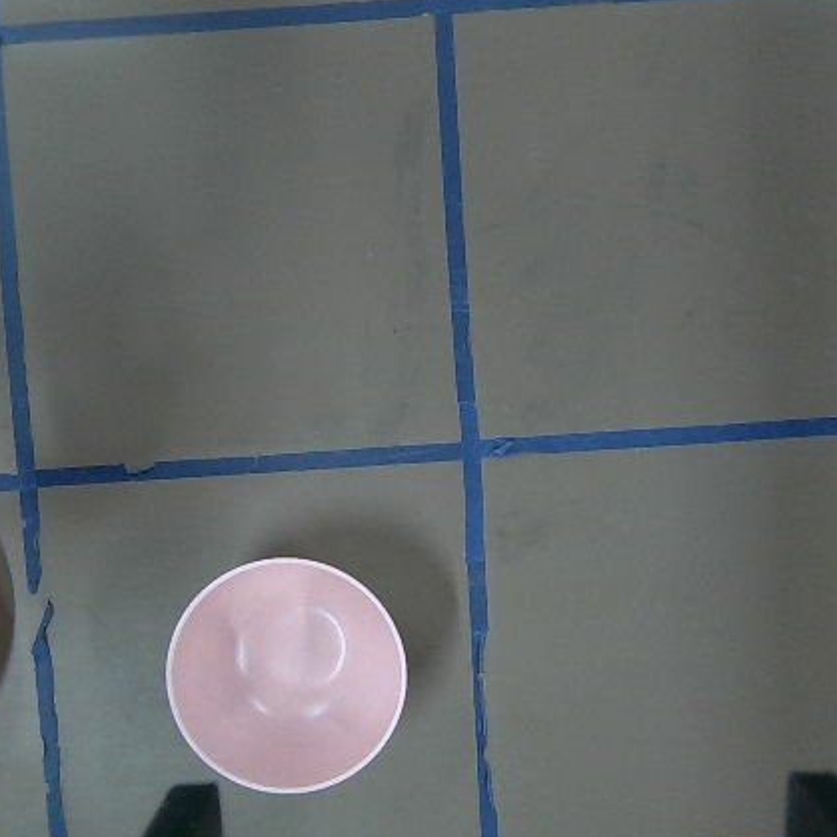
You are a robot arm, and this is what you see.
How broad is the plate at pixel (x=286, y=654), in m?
0.122 m
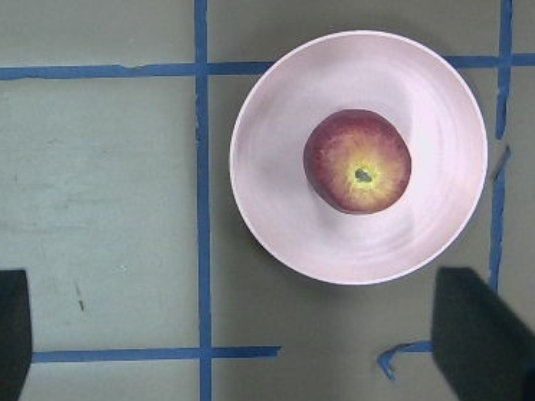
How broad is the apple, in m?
0.074 m
